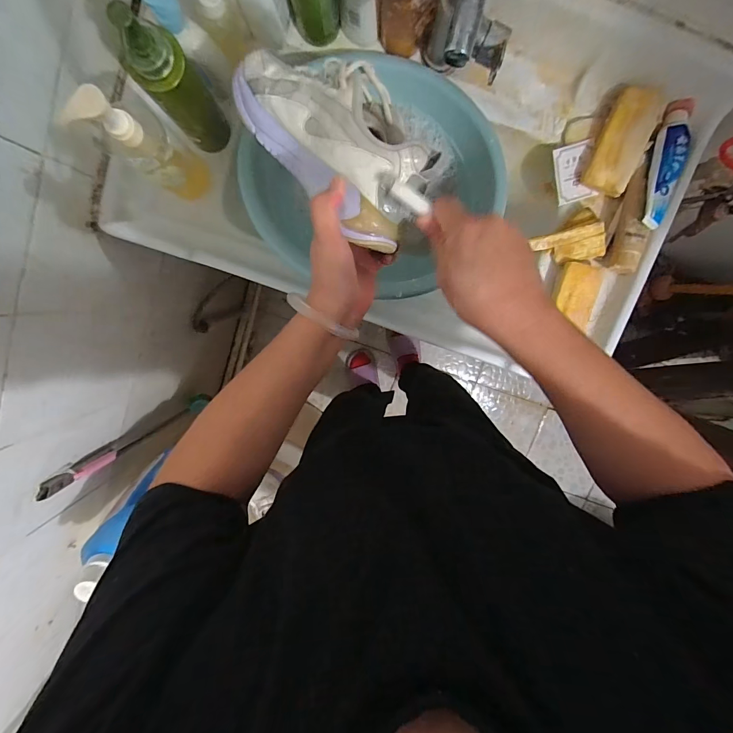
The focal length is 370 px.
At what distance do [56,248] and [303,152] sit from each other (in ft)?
1.323

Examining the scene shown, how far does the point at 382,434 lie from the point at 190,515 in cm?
52.1

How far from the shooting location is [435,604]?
0.555 metres

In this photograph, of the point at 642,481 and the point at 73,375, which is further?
the point at 73,375

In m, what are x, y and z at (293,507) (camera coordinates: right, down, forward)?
(-0.136, 0.264, 0.687)

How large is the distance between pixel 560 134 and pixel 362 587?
779 mm

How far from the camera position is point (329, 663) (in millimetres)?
549

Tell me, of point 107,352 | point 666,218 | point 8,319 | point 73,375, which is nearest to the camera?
point 8,319

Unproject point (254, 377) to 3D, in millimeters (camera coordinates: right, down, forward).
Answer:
(-100, 10, 328)

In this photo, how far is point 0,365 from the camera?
0.486 m

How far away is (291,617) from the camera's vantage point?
58.0 cm

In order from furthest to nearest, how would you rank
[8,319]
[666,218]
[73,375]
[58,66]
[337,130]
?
[73,375], [666,218], [8,319], [58,66], [337,130]

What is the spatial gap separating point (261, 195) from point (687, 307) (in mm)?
1390

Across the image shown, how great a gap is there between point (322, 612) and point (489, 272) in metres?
0.586

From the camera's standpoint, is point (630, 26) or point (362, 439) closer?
point (630, 26)

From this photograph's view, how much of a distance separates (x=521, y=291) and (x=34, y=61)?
56.4cm

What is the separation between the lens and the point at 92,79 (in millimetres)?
467

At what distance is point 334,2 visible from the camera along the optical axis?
47.5 cm

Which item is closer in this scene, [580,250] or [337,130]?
[337,130]

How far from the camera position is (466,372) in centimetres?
142.2

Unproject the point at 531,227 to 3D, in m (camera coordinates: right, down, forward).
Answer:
(0.276, -0.232, 0.614)

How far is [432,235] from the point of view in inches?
12.04

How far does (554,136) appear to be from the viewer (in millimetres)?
556
